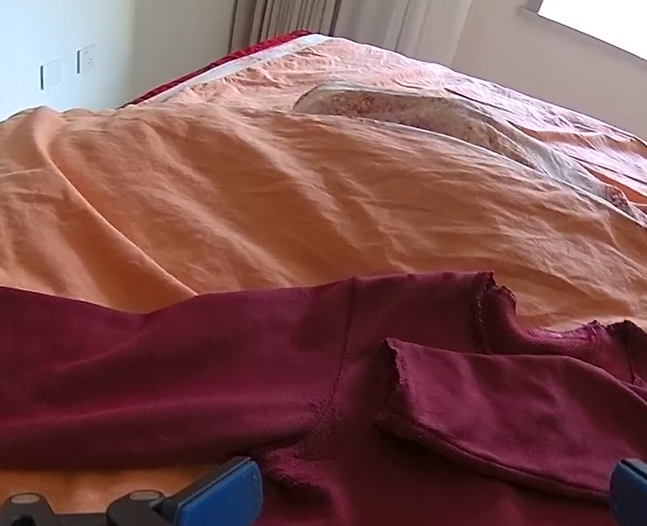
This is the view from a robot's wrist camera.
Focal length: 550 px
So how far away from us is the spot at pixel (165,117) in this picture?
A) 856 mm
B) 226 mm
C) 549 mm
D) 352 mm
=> C)
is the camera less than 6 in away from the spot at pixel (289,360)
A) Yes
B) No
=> B)
